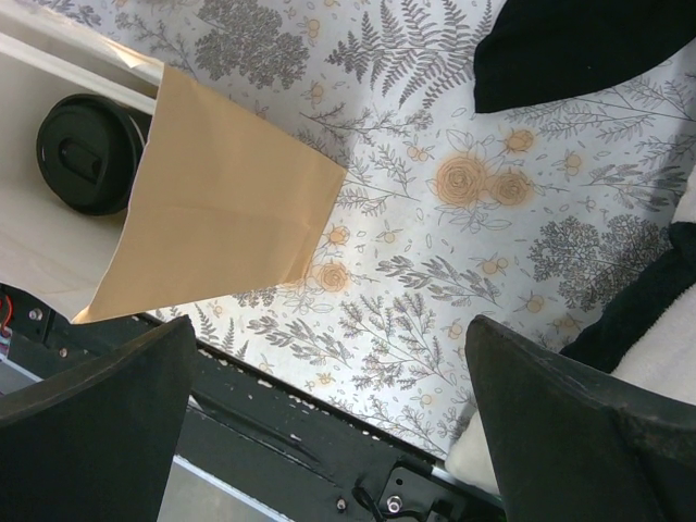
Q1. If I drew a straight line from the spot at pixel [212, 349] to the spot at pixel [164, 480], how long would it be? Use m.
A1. 0.372 m

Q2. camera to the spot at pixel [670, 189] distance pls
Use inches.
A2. 14.4 in

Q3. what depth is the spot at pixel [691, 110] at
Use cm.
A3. 35.9 cm

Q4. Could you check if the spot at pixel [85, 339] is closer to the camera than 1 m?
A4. Yep

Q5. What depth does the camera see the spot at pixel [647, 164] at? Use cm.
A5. 36.8 cm

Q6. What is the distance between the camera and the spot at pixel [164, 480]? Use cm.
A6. 11.8 cm

